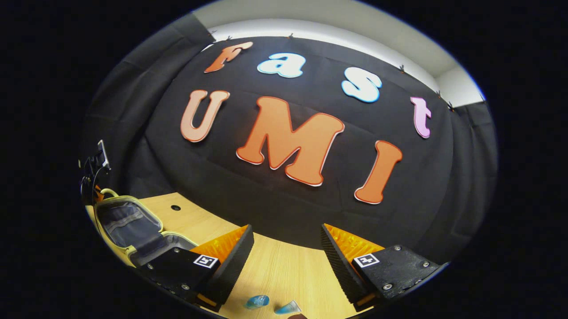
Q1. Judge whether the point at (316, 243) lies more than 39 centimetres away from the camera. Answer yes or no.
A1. yes

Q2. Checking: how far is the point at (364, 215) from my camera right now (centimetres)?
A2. 50.8 centimetres

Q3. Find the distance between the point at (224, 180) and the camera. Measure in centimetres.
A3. 56.5 centimetres

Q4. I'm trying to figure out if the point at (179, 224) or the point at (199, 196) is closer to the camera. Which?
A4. the point at (179, 224)

